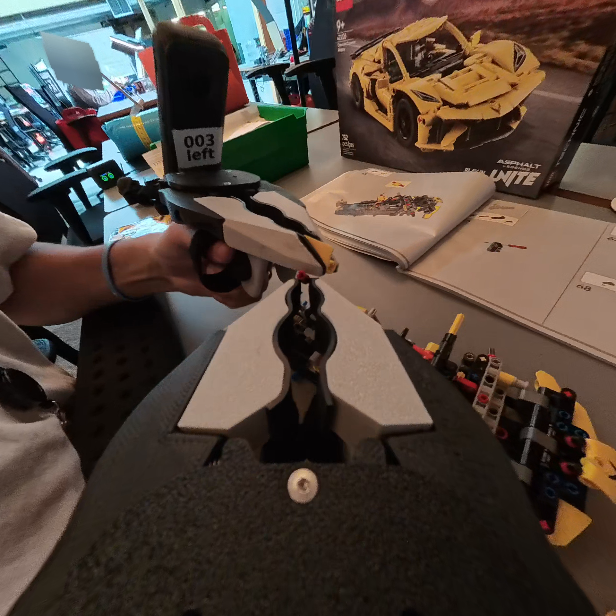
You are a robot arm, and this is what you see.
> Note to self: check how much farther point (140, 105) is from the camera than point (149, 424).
Point (140, 105) sits 97.2 centimeters further back.
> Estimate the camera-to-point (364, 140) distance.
50.4 centimeters or so.
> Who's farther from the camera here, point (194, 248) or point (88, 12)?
Point (88, 12) is further away.
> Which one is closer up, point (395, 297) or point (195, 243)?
Point (195, 243) is closer.
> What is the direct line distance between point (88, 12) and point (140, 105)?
I get 552.6 centimeters.
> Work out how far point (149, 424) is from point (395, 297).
Straight line: 25.3 centimeters.
